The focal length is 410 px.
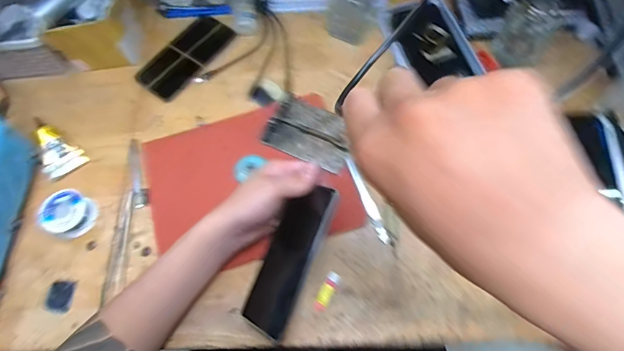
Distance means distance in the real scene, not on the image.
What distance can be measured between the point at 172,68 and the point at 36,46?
187 mm

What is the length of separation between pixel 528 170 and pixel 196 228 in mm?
349

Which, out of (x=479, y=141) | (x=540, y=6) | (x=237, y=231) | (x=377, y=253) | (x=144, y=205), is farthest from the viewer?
(x=540, y=6)

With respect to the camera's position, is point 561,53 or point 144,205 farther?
point 561,53

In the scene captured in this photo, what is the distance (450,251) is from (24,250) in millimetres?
541

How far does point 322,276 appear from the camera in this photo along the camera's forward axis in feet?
1.538

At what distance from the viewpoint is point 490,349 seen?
104.9cm

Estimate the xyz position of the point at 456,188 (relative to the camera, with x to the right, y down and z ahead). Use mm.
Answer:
(57, 5, 161)

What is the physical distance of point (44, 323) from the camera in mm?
475

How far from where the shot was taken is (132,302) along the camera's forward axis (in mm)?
414

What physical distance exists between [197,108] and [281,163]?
199 millimetres

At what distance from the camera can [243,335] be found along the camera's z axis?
1.476 ft

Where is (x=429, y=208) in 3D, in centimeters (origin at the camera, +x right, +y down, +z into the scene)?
(4.9, 1.4, 17.0)

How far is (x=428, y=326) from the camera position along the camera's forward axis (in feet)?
1.453

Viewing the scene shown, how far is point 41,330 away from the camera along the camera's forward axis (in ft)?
1.546

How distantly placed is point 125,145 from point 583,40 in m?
0.670

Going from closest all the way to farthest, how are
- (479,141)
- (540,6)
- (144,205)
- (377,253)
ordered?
(479,141) < (377,253) < (144,205) < (540,6)

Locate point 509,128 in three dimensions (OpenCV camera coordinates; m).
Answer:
(0.074, -0.018, 0.152)

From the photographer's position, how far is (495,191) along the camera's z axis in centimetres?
15.6

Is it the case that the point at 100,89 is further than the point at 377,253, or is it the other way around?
the point at 100,89

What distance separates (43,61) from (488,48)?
2.144ft

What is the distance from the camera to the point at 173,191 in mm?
603

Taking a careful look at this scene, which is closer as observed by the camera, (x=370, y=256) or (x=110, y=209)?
(x=370, y=256)
